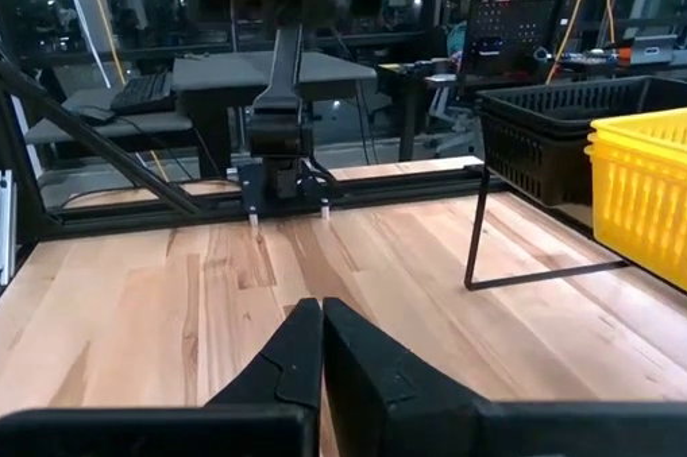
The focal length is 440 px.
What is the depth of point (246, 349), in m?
0.40
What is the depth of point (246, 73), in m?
1.04
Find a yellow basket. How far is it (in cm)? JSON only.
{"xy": [647, 150], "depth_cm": 21.8}
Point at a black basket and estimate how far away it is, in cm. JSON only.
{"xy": [541, 163], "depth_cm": 29.9}
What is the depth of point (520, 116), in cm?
31.1
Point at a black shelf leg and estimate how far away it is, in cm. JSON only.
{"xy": [585, 268], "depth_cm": 49.4}
